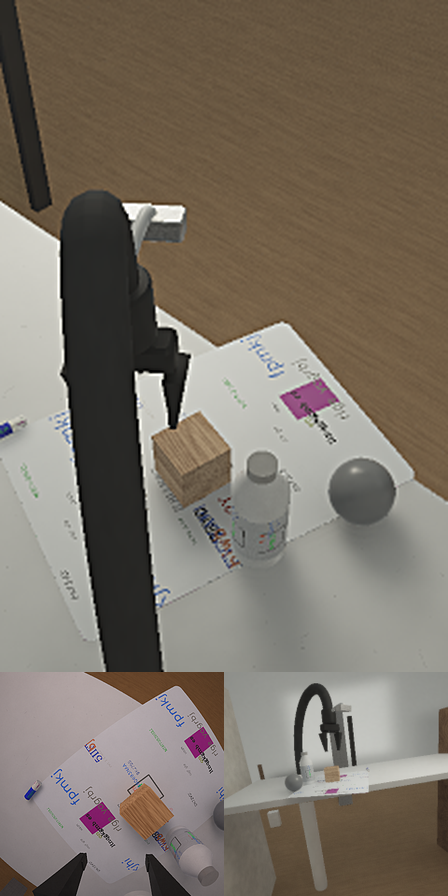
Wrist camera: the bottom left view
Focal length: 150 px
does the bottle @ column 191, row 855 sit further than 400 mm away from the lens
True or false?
False

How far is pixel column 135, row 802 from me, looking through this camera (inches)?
Approximately 8.9 in.

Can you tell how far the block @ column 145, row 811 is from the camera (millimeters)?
Its depth is about 227 mm.

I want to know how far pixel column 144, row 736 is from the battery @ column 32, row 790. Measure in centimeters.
Best guess: 25.1 cm.

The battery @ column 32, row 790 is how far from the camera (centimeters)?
28.5 cm, roughly.

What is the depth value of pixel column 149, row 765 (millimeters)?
Estimated at 280 mm.

